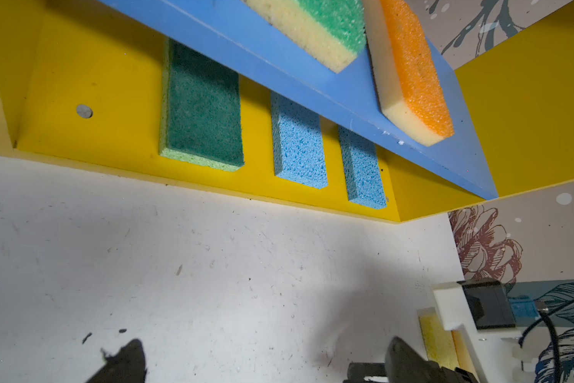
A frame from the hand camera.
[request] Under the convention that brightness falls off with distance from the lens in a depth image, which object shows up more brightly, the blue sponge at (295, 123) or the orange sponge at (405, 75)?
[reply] The orange sponge.
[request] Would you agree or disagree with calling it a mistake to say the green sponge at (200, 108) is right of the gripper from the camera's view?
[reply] Agree.
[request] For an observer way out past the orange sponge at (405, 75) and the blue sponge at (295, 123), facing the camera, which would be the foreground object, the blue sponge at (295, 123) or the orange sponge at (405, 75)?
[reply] The blue sponge.
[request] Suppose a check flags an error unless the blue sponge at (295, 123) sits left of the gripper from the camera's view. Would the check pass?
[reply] No.
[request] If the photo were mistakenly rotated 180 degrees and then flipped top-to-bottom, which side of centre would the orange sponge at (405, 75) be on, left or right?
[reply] Left.
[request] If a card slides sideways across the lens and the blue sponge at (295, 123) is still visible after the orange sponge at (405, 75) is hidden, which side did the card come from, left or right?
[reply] Right.
